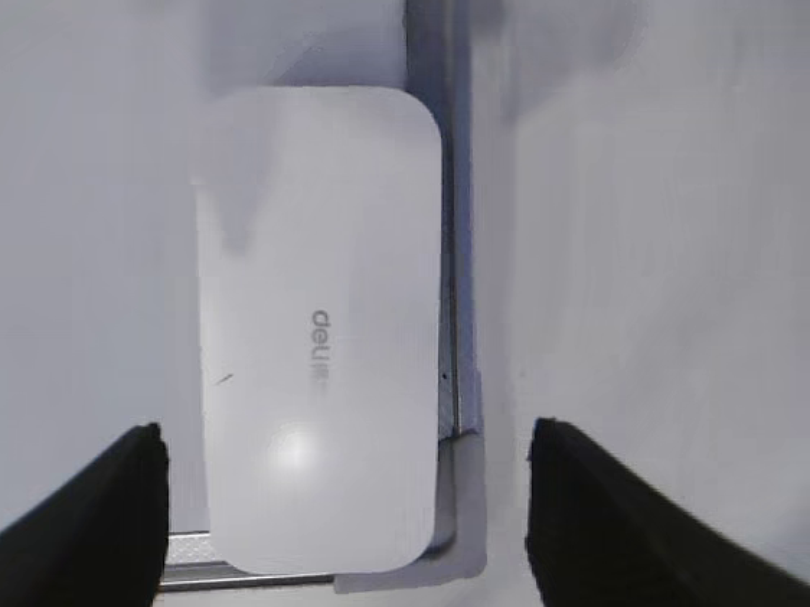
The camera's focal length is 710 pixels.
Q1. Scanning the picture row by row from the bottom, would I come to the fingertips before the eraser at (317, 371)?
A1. Yes.

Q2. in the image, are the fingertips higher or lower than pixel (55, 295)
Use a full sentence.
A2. In the image, the fingertips appear lower than pixel (55, 295).

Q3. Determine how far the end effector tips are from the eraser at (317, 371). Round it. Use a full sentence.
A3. The gap from the gripper tips to the eraser at (317, 371) is around 6 cm.

